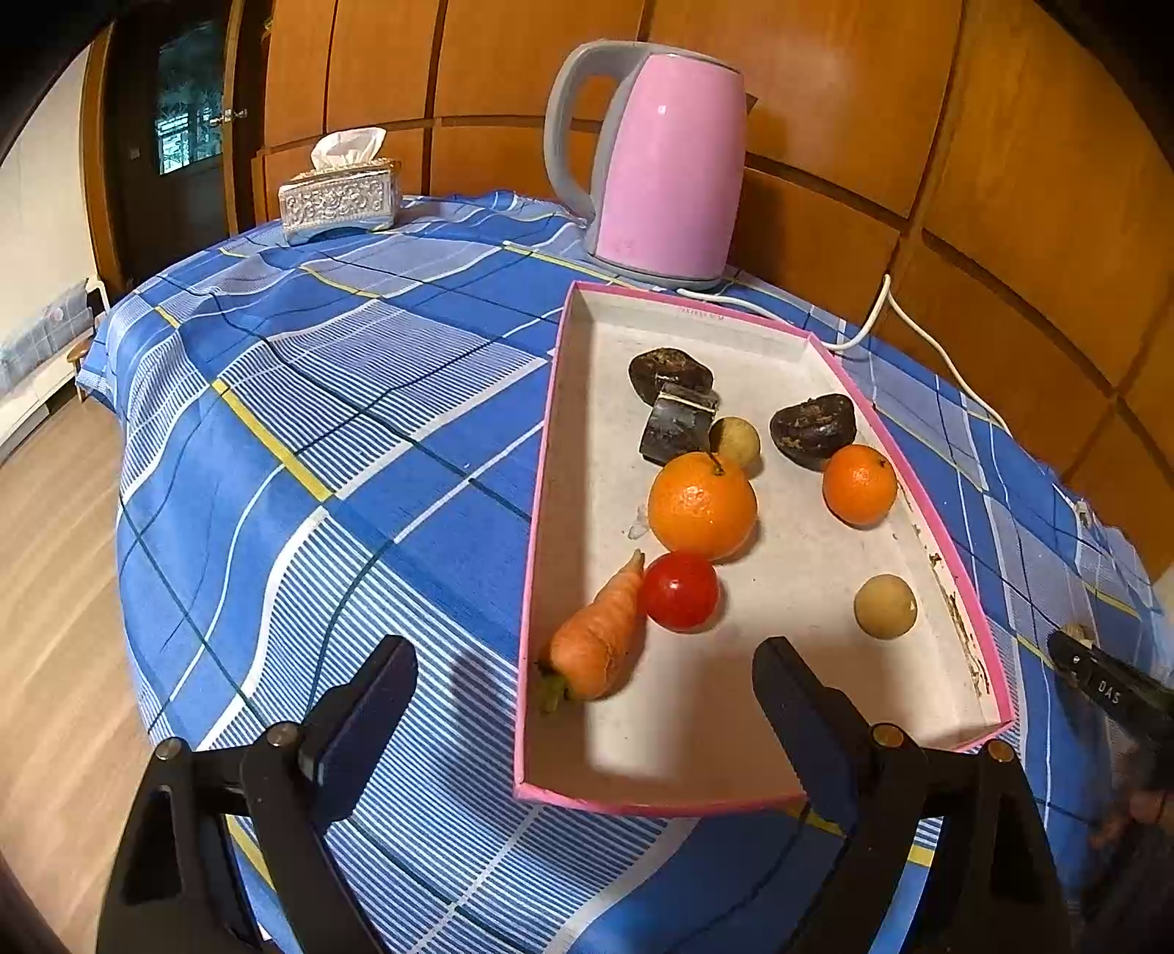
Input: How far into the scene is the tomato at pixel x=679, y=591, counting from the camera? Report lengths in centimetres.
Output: About 14 centimetres.
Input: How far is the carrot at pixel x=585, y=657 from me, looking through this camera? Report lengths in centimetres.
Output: About 12 centimetres.
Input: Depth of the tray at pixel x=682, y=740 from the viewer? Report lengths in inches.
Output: About 5 inches.
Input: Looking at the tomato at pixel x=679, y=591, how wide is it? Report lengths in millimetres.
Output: About 25 millimetres.
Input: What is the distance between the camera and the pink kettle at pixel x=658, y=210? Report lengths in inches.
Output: About 13 inches.
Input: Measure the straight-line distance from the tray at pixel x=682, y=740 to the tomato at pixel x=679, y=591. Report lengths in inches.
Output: About 2 inches.
